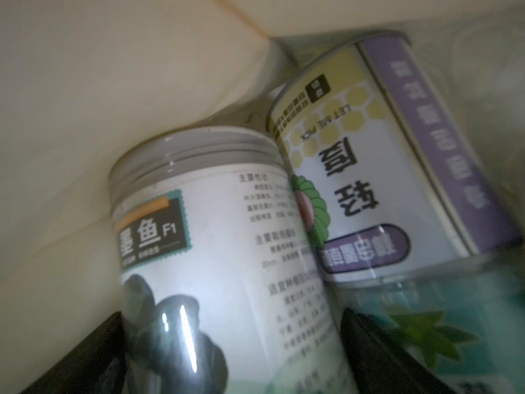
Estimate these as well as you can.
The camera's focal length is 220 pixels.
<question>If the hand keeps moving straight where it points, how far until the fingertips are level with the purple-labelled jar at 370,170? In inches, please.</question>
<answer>0.5 inches.</answer>
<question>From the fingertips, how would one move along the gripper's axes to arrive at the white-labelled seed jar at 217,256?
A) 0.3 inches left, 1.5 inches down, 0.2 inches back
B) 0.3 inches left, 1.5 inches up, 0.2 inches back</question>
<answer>B)</answer>
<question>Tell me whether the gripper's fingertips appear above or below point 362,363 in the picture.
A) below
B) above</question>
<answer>B)</answer>
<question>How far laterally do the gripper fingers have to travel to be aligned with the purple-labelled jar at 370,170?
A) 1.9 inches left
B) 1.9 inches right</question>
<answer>B)</answer>
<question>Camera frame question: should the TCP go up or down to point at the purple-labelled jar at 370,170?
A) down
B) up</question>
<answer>B)</answer>
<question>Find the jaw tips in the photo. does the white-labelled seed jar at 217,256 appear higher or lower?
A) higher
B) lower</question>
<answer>A)</answer>
